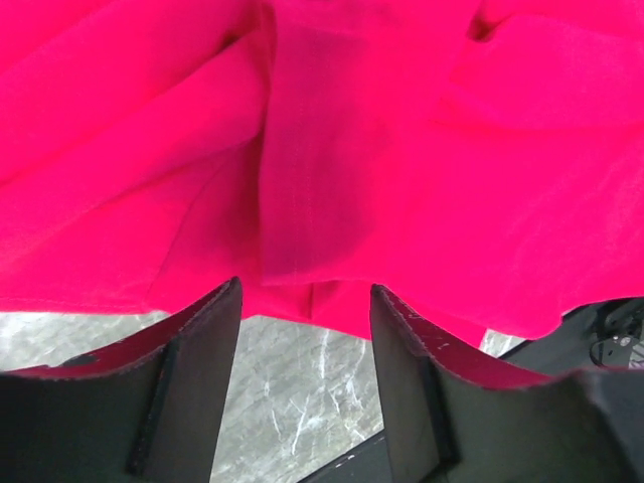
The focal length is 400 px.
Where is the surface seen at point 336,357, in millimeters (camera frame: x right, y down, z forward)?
(10, 72, 251)

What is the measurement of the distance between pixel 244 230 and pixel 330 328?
85 mm

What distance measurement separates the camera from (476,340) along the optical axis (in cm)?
29.2

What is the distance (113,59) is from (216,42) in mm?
37

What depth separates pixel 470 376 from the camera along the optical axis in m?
0.066

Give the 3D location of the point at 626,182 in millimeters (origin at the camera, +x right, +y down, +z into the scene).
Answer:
(219, -44, 279)

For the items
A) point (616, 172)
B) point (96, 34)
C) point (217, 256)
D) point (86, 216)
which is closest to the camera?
point (96, 34)

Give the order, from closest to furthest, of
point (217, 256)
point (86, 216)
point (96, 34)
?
1. point (96, 34)
2. point (86, 216)
3. point (217, 256)

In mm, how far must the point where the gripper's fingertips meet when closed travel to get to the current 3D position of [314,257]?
39

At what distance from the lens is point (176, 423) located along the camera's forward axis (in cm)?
8.5

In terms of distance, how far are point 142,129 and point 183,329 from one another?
8.6 centimetres

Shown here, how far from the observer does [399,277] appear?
0.736 ft

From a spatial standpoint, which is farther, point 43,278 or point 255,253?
point 255,253

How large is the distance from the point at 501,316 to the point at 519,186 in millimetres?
90

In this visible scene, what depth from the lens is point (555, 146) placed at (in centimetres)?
24.0

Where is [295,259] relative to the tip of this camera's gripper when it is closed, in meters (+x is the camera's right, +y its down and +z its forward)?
(-0.006, -0.011, 0.035)

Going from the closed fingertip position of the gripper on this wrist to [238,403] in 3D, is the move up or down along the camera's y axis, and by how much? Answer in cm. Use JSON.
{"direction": "down", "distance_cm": 7.8}

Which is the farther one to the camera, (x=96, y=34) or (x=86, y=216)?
(x=86, y=216)

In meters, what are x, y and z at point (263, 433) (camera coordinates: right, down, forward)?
(-0.037, 0.122, 0.253)

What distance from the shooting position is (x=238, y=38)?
0.488ft

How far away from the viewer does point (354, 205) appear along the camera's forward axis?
0.189 m

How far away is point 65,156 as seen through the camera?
14.1cm

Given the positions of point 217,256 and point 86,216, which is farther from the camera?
point 217,256

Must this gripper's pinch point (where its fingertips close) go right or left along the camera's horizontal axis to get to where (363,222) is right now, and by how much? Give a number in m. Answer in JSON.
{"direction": "right", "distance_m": 0.027}

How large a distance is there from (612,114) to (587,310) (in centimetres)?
17.6

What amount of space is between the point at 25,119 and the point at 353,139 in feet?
0.407

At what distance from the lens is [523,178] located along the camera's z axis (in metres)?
0.239
